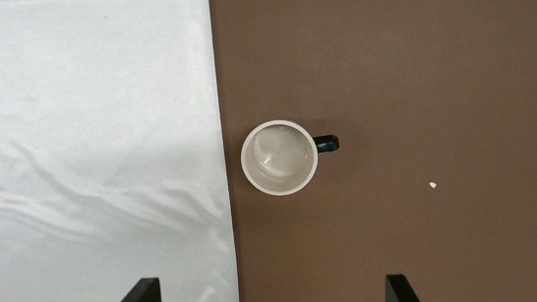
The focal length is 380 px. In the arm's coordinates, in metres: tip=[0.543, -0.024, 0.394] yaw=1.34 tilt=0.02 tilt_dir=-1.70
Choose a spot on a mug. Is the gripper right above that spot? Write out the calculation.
Mug: at (280, 151)
Spot straight below the gripper: (295, 152)
Error right in the image ≈ -0.021 m
Error up in the image ≈ 0.001 m
Image right, in the arm's axes = (cos(yaw), sin(yaw)) = (cos(1.34), sin(1.34)) = (0.229, 0.973)
Image up, in the arm's axes = (-sin(yaw), cos(yaw)) = (-0.973, 0.229)
Move = error right · image right + error up · image up = -0.021 · (0.229, 0.973) + 0.001 · (-0.973, 0.229) = (-0.006, -0.020) m
New position = tip + move = (0.543, -0.024) + (-0.006, -0.020) = (0.537, -0.044) m
Length of the move = √((-0.006)² + (-0.020)²) = 0.021 m
Lined up (within 0.02 m)? 0.021 ≥ 0.02, so no
